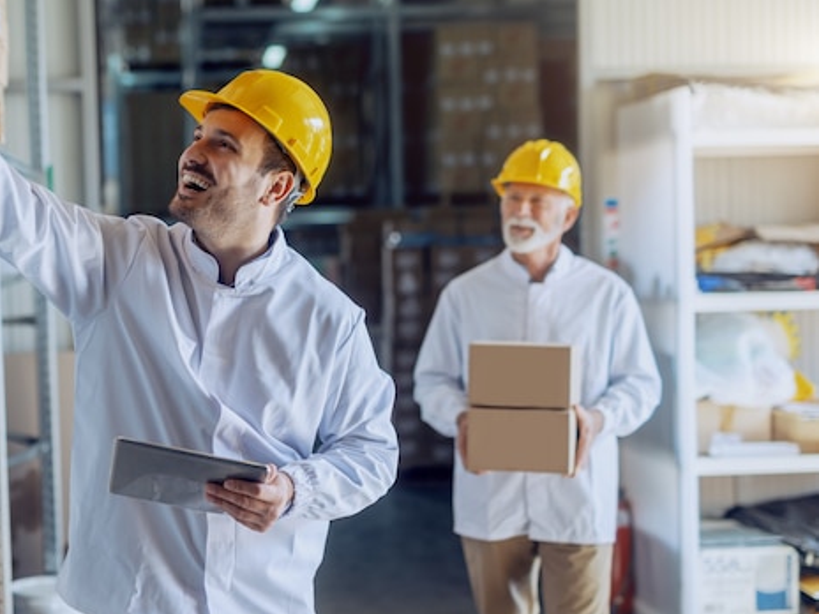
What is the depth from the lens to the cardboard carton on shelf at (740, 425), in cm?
602.3
